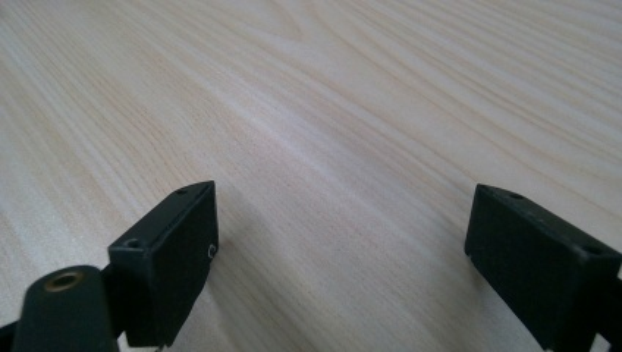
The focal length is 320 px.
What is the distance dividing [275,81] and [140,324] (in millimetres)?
101

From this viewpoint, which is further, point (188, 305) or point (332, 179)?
point (332, 179)

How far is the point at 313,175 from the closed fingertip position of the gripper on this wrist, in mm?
10

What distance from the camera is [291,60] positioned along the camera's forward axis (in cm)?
14.0

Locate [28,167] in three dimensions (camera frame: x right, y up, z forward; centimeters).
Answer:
(-10.4, 0.3, 11.6)

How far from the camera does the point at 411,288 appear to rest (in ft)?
0.31

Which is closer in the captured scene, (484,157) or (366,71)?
(484,157)

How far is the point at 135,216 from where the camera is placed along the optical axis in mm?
106

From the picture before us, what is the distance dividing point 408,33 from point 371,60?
2.7 centimetres

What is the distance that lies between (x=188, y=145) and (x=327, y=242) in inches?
2.49

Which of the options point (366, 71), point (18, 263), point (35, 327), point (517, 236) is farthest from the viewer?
point (366, 71)

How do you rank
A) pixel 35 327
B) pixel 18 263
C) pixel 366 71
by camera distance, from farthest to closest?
pixel 366 71, pixel 18 263, pixel 35 327

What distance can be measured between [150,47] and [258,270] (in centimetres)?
11.5

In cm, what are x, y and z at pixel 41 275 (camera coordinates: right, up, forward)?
(-8.3, -3.1, 9.8)

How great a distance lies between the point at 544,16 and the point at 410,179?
120 mm

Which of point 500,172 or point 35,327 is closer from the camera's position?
point 35,327

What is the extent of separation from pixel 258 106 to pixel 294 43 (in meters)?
0.04

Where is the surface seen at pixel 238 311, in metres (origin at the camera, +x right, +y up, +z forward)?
(-0.021, -0.039, 0.092)

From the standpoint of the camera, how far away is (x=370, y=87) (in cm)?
13.3

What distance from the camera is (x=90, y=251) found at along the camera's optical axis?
101 millimetres

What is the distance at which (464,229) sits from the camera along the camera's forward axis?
104 mm

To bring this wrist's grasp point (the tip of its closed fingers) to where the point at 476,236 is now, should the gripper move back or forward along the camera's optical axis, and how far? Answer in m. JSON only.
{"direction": "back", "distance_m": 0.029}

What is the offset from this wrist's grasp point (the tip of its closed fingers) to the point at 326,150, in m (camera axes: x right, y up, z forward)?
(-0.003, 0.016, 0.006)

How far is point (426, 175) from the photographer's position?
0.371 ft

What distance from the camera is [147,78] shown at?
136mm

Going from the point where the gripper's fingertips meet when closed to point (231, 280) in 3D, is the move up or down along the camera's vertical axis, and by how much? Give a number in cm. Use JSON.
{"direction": "down", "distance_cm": 2.5}

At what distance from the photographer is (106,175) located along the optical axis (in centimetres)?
11.4
